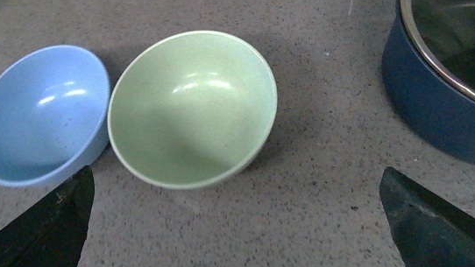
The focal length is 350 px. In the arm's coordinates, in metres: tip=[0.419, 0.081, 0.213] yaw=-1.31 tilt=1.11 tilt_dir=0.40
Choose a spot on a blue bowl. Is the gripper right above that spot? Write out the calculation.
Blue bowl: pixel (38, 123)
Where the gripper would land: (278, 260)
Gap right in the picture ≈ -0.213 m
Gap up in the picture ≈ 0.123 m
Picture right, in the arm's axes = (cos(yaw), sin(yaw)) = (cos(-1.31), sin(-1.31)) = (0.258, -0.966)
Picture up, in the arm's axes = (-sin(yaw), cos(yaw)) = (0.966, 0.258)
Move = gap right × picture right + gap up × picture up = -0.213 × (0.258, -0.966) + 0.123 × (0.966, 0.258) = (0.064, 0.237) m
Goal = tip + move = (0.419, 0.081) + (0.064, 0.237) = (0.483, 0.318) m
Distance to move = √(0.064² + 0.237²) = 0.245 m
Lined up (within 0.02 m)? 0.245 ≥ 0.02, so no
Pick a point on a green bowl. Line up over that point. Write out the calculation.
Green bowl: pixel (193, 108)
Where the gripper would land: (278, 260)
Gap right in the picture ≈ -0.062 m
Gap up in the picture ≈ 0.128 m
Picture right, in the arm's axes = (cos(yaw), sin(yaw)) = (cos(-1.31), sin(-1.31)) = (0.258, -0.966)
Picture up, in the arm's axes = (-sin(yaw), cos(yaw)) = (0.966, 0.258)
Move = gap right × picture right + gap up × picture up = -0.062 × (0.258, -0.966) + 0.128 × (0.966, 0.258) = (0.108, 0.093) m
Goal = tip + move = (0.419, 0.081) + (0.108, 0.093) = (0.527, 0.174) m
Distance to move = √(0.108² + 0.093²) = 0.143 m
Already lined up (within 0.02 m)? 0.143 ≥ 0.02, so no
